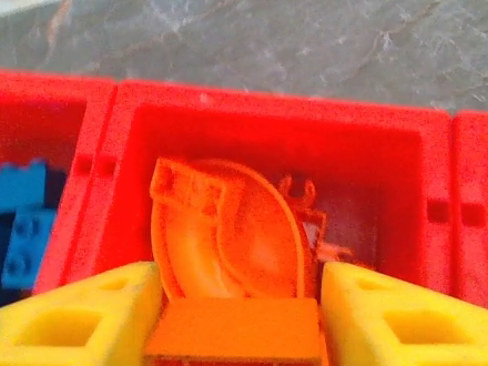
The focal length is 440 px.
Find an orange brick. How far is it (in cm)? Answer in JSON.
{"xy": [232, 334], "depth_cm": 8.0}
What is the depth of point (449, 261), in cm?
13.0
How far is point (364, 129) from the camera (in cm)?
14.9
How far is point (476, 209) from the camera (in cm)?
13.2
